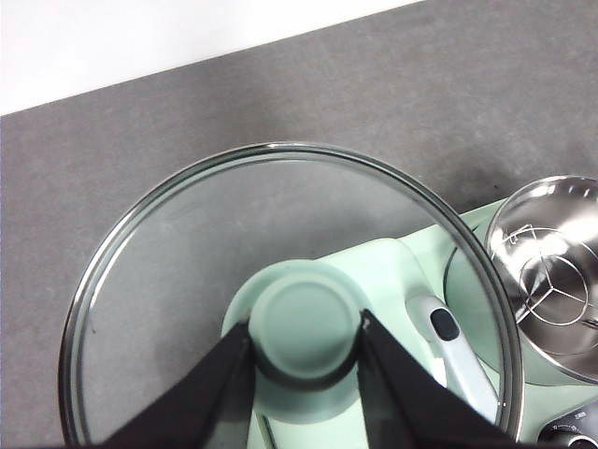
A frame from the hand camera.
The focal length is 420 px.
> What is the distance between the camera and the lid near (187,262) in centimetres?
45.1
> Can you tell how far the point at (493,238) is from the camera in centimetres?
32.7
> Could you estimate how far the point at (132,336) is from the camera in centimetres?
42.2
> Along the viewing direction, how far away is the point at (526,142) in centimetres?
51.3
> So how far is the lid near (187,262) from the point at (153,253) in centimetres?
3.7
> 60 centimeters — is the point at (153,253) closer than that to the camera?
yes
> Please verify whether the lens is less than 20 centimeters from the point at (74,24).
no
